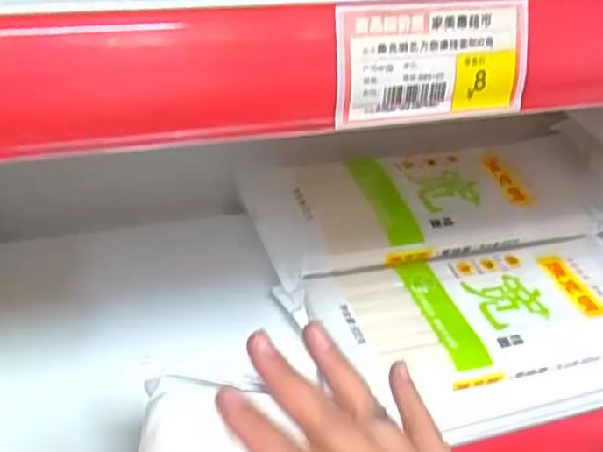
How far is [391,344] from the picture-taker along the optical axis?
1.596 feet

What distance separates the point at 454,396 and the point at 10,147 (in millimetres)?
356

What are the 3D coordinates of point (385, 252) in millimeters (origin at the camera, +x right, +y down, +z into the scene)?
(65, 21, 541)

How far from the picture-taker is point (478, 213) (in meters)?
0.57

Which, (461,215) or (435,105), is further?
(461,215)

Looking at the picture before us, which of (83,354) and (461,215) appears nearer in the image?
(83,354)

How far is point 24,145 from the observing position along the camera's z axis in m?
0.21

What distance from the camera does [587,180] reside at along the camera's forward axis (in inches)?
24.99

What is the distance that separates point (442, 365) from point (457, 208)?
148mm

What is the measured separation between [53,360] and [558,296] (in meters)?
0.38

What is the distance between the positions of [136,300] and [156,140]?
0.33m

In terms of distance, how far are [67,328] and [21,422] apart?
85 millimetres

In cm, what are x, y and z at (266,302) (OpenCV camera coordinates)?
(-2.7, 6.0, 54.0)

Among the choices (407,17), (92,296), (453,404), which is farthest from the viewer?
(92,296)

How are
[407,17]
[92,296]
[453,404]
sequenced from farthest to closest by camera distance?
[92,296] > [453,404] > [407,17]

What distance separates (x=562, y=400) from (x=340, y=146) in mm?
272

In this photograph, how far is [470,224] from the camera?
0.57 m

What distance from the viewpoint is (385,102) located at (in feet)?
0.80

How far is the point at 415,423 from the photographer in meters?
0.34

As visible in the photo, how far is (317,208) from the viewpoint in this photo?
557 millimetres

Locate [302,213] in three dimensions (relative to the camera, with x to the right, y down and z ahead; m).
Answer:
(0.001, -0.010, 0.553)

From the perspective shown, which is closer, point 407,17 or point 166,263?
point 407,17

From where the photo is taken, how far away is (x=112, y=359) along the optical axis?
19.13 inches
